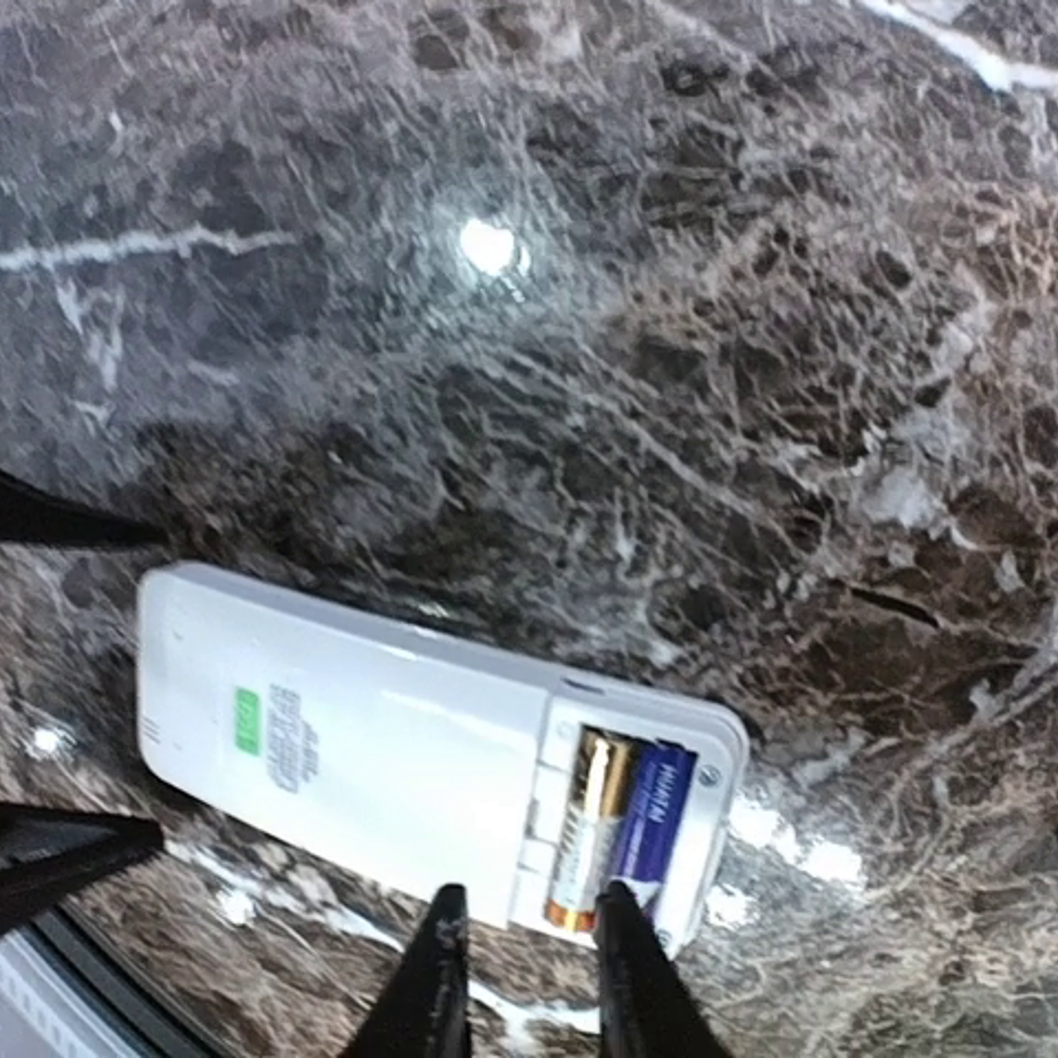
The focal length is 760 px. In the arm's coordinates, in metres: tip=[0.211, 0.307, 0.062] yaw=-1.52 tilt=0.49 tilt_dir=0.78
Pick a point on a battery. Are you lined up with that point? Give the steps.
Battery: at (602, 781)
Going straight down, the gripper lands at: (603, 803)
Gap right in the image ≈ -0.001 m
Gap up in the image ≈ 0.005 m
Image right, in the arm's axes = (cos(yaw), sin(yaw)) = (cos(-1.52), sin(-1.52)) = (0.051, -0.999)
Image up, in the arm's axes = (-sin(yaw), cos(yaw)) = (0.999, 0.051)
Move = gap right · image right + gap up · image up = -0.001 · (0.051, -0.999) + 0.005 · (0.999, 0.051) = (0.005, 0.001) m
New position = tip + move = (0.211, 0.307) + (0.005, 0.001) = (0.216, 0.308) m
Length of the move = √(0.005² + 0.001²) = 0.005 m
Lined up (within 0.02 m)? 0.005 < 0.02, so yes
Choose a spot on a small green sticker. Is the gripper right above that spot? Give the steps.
Small green sticker: at (250, 706)
Going straight down, the gripper lands at: (603, 803)
Gap right in the image ≈ -0.077 m
Gap up in the image ≈ 0.010 m
Image right, in the arm's axes = (cos(yaw), sin(yaw)) = (cos(-1.52), sin(-1.52)) = (0.051, -0.999)
Image up, in the arm's axes = (-sin(yaw), cos(yaw)) = (0.999, 0.051)
Move = gap right · image right + gap up · image up = -0.077 · (0.051, -0.999) + 0.010 · (0.999, 0.051) = (0.006, 0.077) m
New position = tip + move = (0.211, 0.307) + (0.006, 0.077) = (0.217, 0.384) m
Length of the move = √(0.006² + 0.077²) = 0.077 m
Lined up (within 0.02 m)? 0.077 ≥ 0.02, so no
